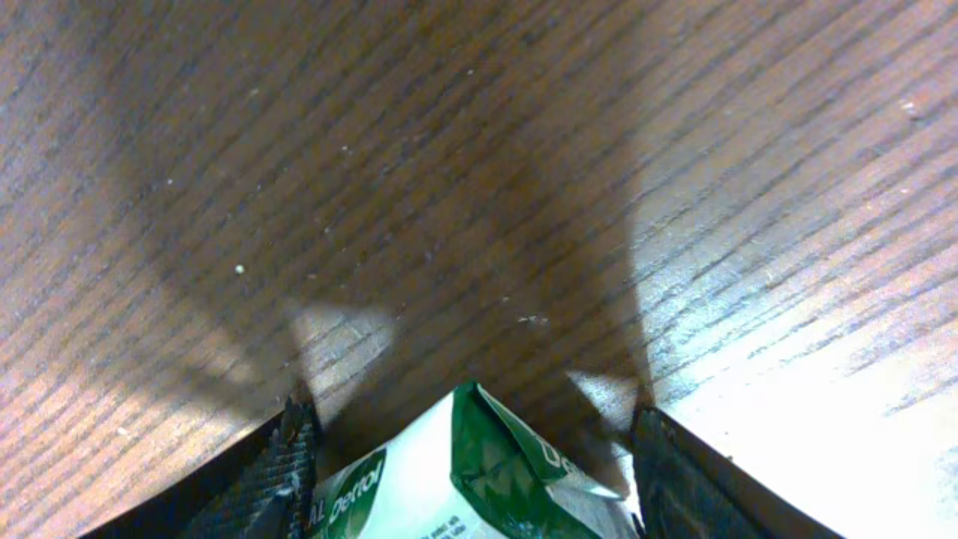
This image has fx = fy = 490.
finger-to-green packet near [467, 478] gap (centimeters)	3
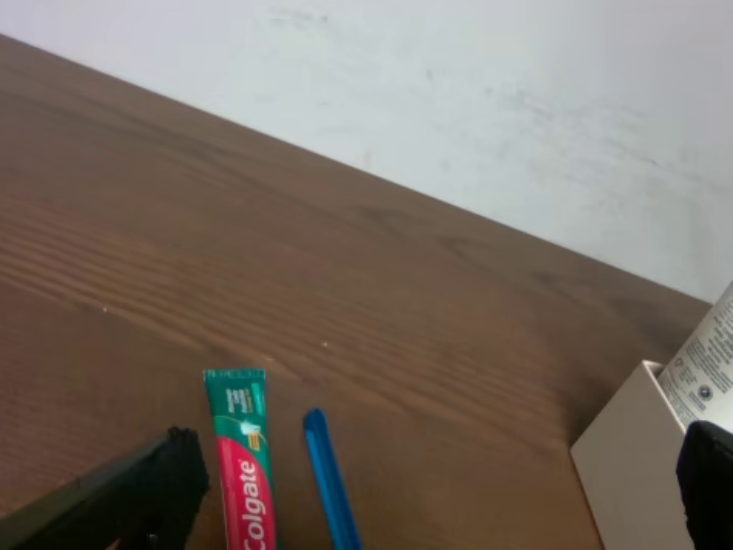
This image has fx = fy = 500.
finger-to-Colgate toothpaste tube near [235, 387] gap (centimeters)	22
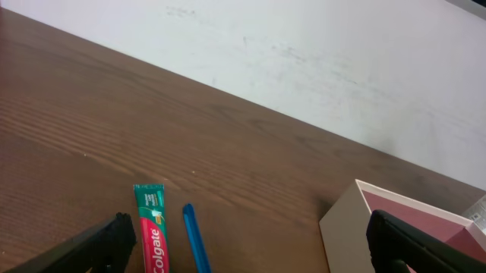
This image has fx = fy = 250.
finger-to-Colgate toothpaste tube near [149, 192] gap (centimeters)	22
